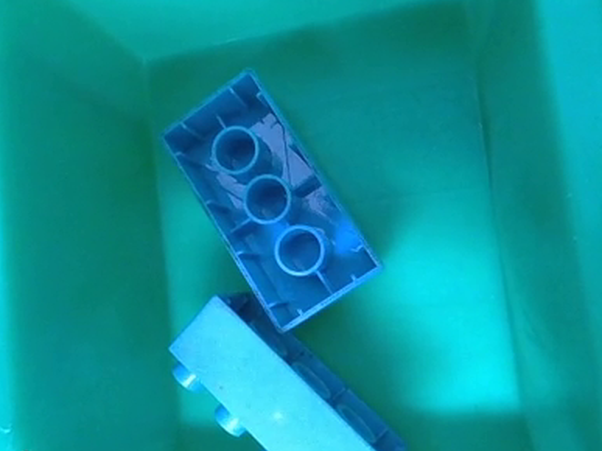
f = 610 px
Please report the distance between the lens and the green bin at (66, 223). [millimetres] 139 mm
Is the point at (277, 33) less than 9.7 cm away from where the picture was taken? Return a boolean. False
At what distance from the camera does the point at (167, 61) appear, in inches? 7.6 in
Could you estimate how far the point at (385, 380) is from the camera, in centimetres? 17.4 cm
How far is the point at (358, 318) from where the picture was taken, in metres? 0.177 m
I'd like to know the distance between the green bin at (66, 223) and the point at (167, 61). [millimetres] 74 mm
